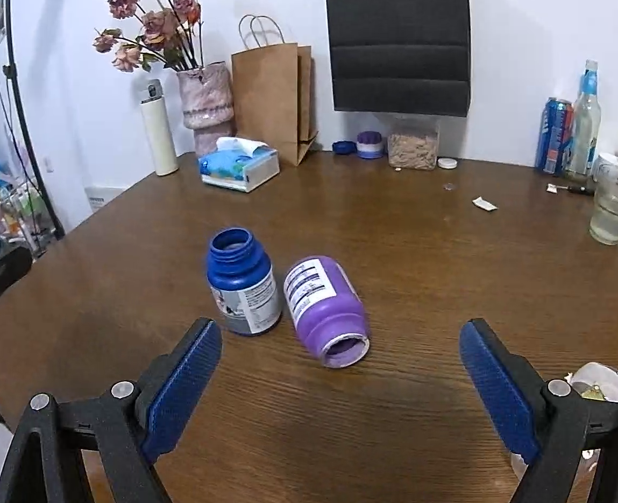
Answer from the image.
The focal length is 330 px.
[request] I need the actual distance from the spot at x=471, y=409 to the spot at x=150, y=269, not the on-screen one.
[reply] roughly 42.3 centimeters
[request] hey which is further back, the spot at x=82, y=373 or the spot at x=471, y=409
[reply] the spot at x=82, y=373
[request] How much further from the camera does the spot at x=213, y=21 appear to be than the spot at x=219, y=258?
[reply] roughly 36.7 centimeters
